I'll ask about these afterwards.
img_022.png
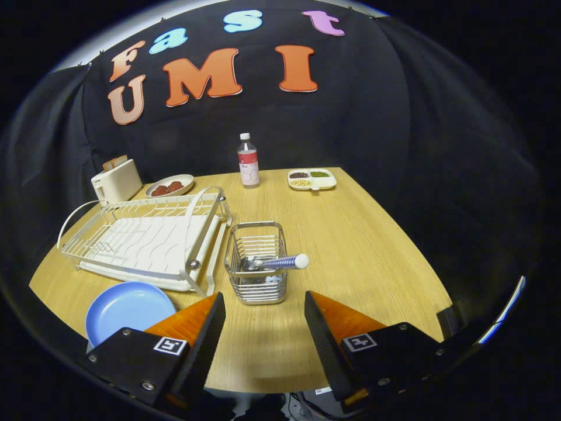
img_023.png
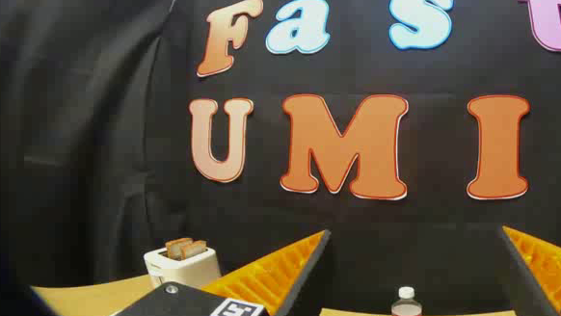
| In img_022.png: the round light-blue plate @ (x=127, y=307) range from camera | 19.3 cm |
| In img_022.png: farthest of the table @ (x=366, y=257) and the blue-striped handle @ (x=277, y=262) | The table |
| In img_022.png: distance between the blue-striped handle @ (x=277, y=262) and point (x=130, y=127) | 99.2 cm |
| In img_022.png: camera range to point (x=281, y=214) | 44.0 cm |
